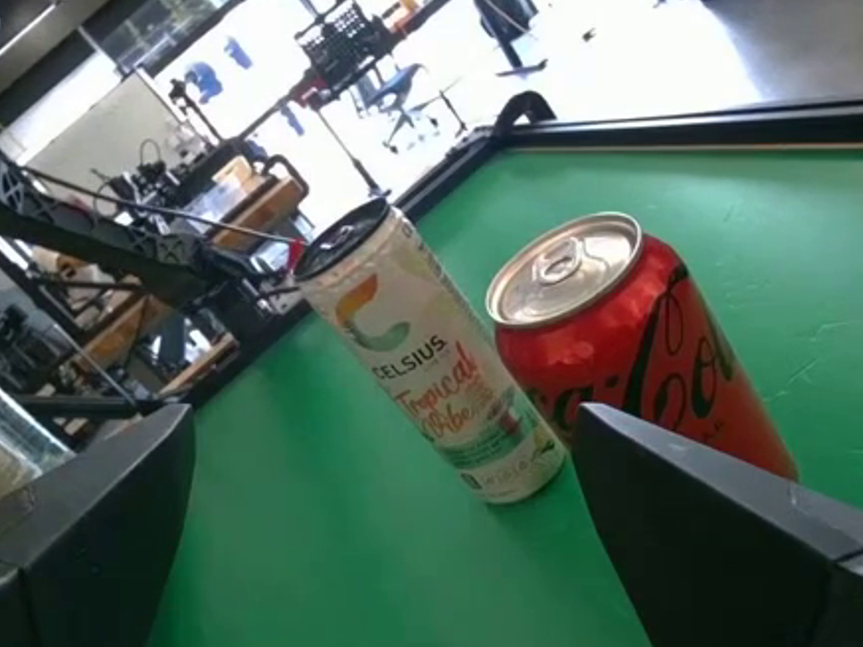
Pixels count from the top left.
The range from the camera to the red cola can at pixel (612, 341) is 18.9 cm.
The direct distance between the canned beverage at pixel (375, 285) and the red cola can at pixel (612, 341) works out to 10.6 cm.
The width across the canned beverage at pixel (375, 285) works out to 5.4 cm.
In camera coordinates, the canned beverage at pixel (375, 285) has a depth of 26.9 cm.
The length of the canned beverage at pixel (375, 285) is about 16.6 cm.
